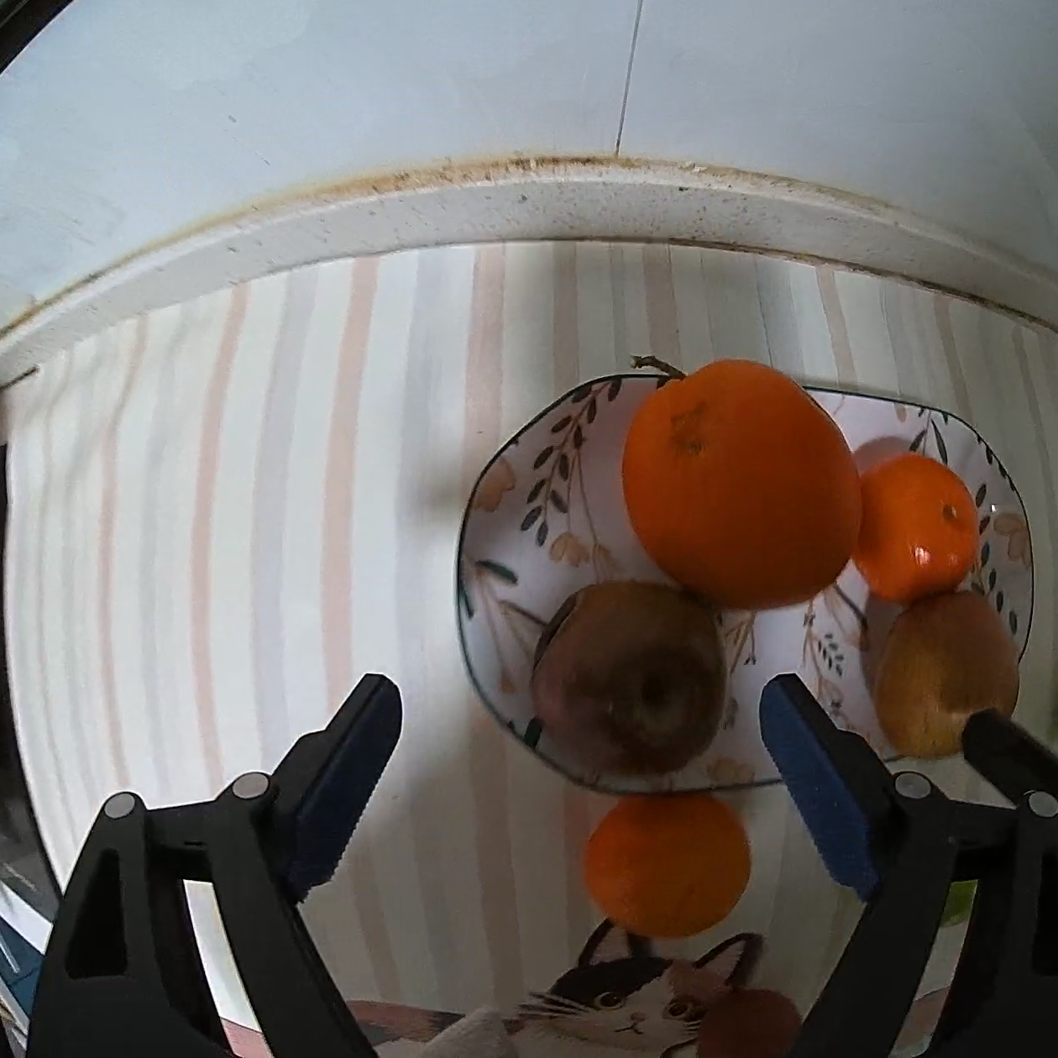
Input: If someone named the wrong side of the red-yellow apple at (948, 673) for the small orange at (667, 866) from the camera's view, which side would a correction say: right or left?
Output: left
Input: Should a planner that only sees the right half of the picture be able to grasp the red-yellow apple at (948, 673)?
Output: yes
